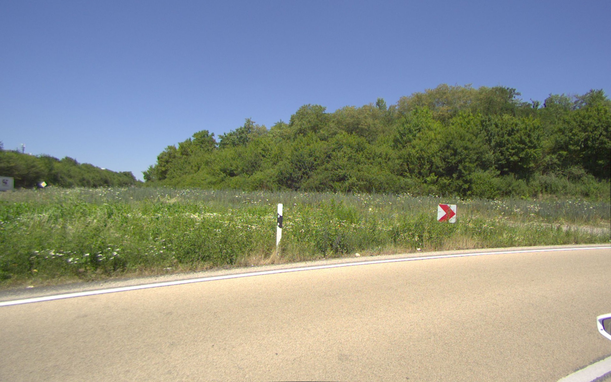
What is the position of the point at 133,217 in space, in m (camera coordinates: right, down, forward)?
(-4.70, 0.62, 8.44)

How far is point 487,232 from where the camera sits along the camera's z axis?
926 cm

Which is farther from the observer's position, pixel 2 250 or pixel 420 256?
pixel 420 256

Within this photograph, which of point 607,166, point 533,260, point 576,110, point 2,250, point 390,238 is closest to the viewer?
point 2,250

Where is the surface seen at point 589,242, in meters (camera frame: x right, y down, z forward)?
(8.32, 1.38, 9.24)

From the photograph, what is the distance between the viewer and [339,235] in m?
7.20

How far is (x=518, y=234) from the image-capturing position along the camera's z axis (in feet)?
30.0

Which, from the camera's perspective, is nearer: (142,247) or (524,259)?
(142,247)

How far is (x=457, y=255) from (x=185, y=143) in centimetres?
7470

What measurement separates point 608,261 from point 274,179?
4288 cm

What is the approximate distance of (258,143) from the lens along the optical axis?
188 feet

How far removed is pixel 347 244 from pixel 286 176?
39806mm

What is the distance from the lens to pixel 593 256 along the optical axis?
733cm

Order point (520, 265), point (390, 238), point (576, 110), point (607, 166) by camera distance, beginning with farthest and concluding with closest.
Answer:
point (576, 110) > point (607, 166) > point (390, 238) > point (520, 265)

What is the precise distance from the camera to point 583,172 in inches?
1398

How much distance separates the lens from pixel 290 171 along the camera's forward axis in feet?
151

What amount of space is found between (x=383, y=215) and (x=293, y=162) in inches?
1460

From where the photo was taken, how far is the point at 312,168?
47062 mm

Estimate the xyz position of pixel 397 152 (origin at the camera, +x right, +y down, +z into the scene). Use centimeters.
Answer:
(1246, -545, 4349)

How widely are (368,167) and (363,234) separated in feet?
121

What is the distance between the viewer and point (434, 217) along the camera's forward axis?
9.27 meters

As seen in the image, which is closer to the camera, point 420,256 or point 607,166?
point 420,256

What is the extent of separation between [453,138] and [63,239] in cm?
3987
